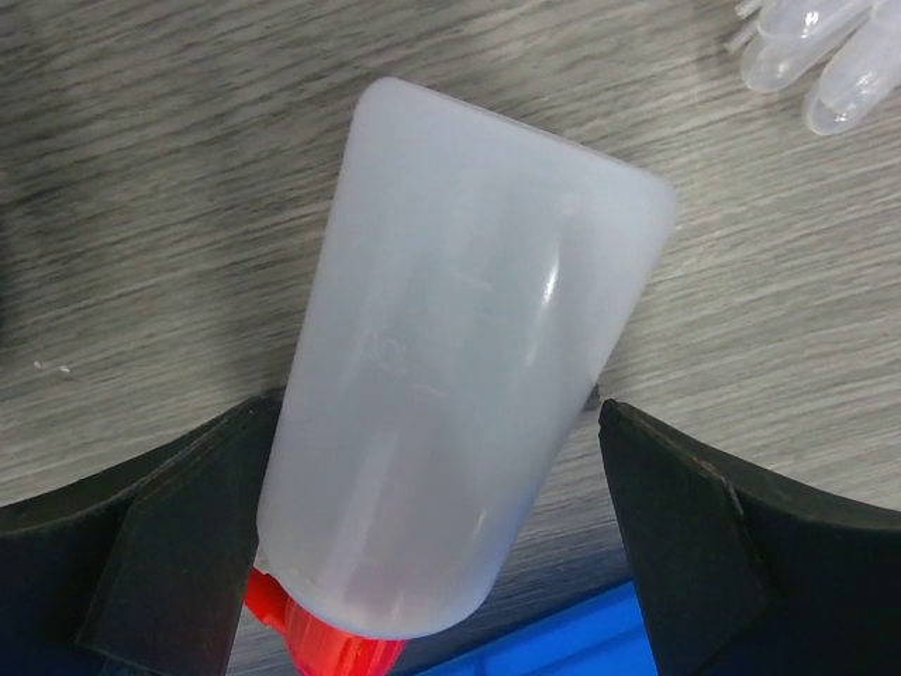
To touch the red cap at column 324, row 651 and then the white squeeze bottle at column 493, row 247, should the gripper travel to the left or right?
A: left B: right
B

If the camera faces along -z, as in OpenGL, which would have the larger z coordinate, the white squeeze bottle at column 493, row 247 or the red cap at column 324, row 651?
A: the white squeeze bottle B: the red cap
A

Suppose the red cap at column 324, row 651 leans over sideways onto the white squeeze bottle at column 493, row 247. Which side of the red cap at column 324, row 651 should be propped, left or right, camera's view?
A: right B: left
A

If the red cap at column 324, row 651 were moved to exactly where the white squeeze bottle at column 493, row 247 is, would it look bigger in the photo?
A: no B: yes
B

